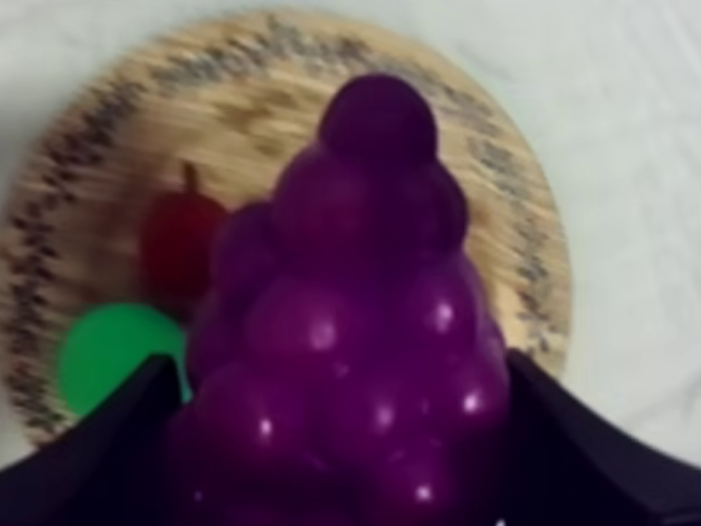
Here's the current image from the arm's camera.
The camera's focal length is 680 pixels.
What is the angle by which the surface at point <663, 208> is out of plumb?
~90 degrees
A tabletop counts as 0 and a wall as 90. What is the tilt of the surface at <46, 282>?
~6 degrees
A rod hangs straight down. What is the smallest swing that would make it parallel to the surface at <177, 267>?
~70 degrees
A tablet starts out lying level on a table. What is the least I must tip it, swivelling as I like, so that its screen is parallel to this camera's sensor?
~14 degrees
